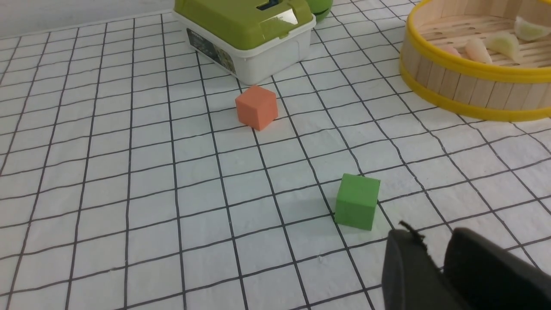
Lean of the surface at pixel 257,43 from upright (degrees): 12
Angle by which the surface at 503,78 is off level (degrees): 89
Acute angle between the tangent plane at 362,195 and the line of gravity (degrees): 89
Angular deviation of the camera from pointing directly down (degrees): 46
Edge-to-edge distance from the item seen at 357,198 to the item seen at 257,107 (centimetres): 13.7
